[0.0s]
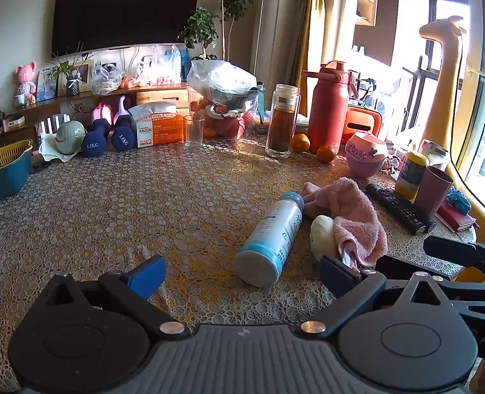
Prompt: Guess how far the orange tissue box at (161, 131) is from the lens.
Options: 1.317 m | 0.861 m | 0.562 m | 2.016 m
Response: 0.562 m

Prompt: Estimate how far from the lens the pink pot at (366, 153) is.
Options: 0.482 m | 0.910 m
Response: 0.482 m

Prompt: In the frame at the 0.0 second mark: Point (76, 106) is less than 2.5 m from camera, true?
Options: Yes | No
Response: Yes

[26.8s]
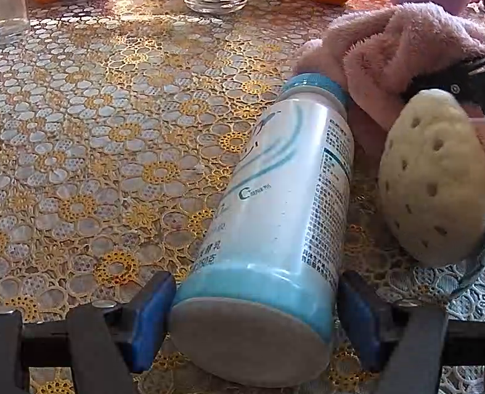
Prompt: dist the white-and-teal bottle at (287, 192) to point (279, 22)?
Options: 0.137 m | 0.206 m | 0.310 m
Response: 0.310 m

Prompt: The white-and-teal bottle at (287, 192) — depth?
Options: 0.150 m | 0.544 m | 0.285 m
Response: 0.150 m

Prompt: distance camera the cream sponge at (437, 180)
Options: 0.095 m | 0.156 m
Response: 0.156 m

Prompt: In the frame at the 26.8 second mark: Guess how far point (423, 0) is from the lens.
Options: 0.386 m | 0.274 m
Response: 0.386 m

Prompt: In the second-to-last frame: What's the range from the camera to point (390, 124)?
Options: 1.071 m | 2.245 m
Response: 2.245 m

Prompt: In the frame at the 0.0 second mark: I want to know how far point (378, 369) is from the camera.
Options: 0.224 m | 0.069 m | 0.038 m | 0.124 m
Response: 0.038 m

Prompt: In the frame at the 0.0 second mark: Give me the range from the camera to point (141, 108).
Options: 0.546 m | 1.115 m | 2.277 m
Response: 0.546 m

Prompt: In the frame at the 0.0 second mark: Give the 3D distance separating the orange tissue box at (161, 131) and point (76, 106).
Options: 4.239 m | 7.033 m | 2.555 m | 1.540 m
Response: 1.540 m

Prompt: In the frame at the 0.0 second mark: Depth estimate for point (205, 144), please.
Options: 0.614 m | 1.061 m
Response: 0.614 m

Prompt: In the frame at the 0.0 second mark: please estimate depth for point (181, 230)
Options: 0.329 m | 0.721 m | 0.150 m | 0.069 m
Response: 0.329 m

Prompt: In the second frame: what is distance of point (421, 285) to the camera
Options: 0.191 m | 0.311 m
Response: 0.191 m

